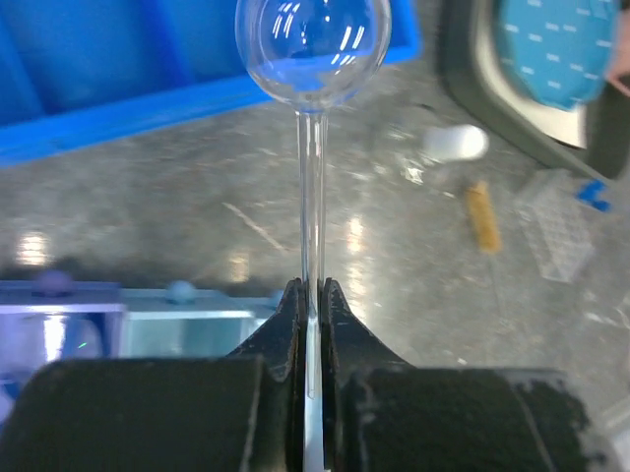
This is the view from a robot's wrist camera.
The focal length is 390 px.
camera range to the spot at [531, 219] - 0.513 meters
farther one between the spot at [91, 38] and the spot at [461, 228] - The spot at [461, 228]
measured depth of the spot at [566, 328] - 0.587 meters
